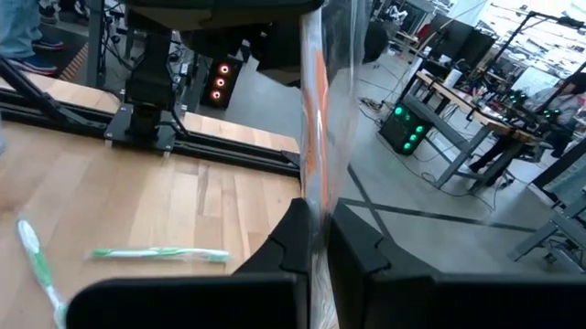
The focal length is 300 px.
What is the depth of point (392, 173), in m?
3.08
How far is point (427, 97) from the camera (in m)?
3.72
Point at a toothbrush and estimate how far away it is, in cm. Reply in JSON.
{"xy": [216, 256], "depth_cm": 46.9}
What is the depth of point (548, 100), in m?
2.95
